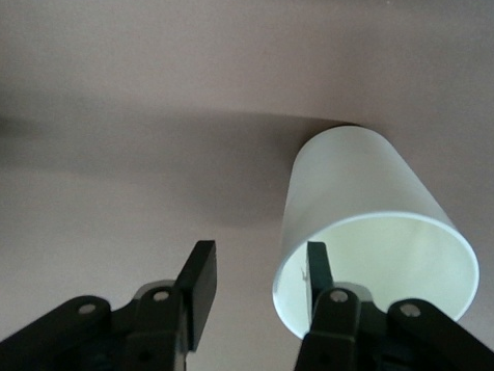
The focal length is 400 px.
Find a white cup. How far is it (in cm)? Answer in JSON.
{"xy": [356, 200], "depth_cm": 13.9}
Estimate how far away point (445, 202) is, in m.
0.235
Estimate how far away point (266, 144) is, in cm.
21.5
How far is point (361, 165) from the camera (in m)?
0.164
